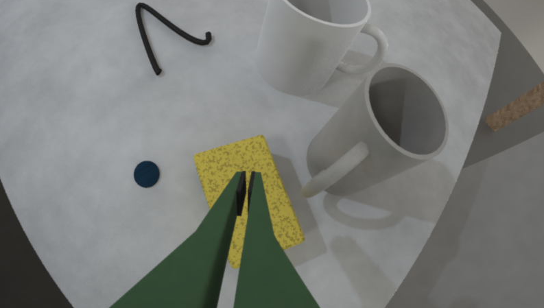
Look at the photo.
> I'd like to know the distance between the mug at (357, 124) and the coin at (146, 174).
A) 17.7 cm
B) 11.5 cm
A
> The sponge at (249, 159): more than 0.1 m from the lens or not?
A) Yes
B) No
A
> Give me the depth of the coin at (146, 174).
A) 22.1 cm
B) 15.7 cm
A
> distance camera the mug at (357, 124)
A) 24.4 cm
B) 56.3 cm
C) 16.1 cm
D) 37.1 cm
C
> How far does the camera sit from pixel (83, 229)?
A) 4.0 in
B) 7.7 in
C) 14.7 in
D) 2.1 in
B
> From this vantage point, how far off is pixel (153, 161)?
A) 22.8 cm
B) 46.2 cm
A
